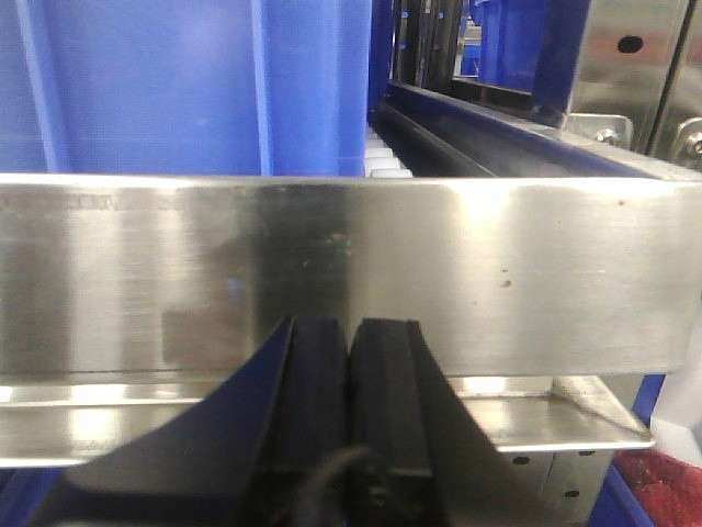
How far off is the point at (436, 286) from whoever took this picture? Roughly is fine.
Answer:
17 centimetres
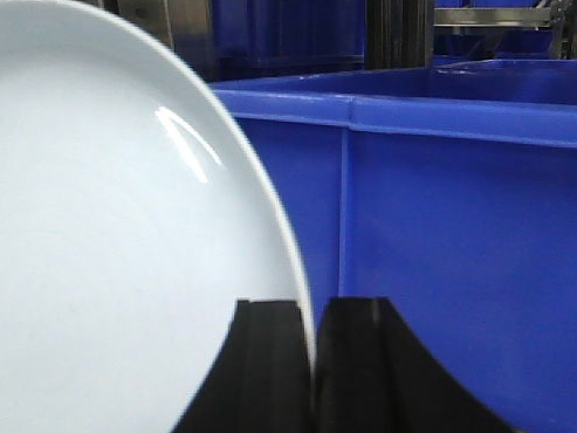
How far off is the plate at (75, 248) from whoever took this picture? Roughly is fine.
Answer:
15 centimetres
